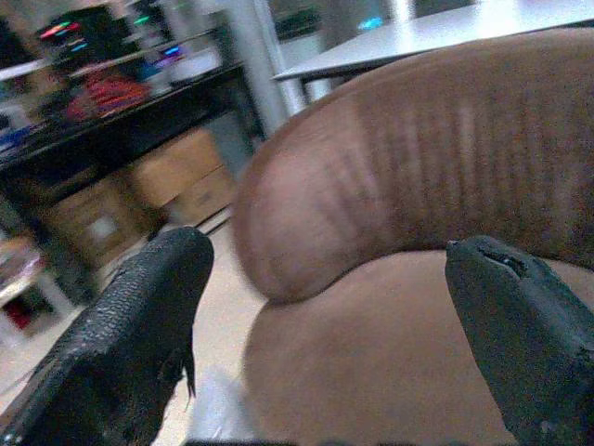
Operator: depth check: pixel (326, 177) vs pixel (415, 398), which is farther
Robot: Looks like pixel (326, 177).
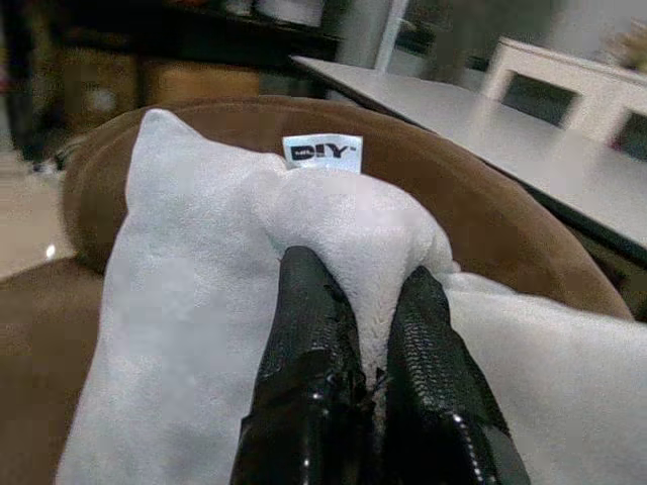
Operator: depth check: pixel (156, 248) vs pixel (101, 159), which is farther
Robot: Looks like pixel (101, 159).
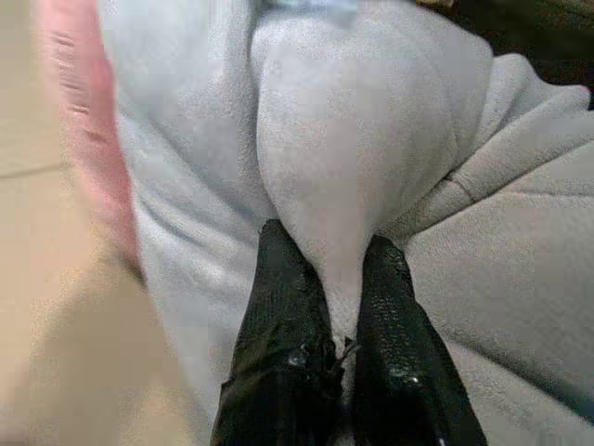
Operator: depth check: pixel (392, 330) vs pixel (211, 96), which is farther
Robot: Looks like pixel (211, 96).
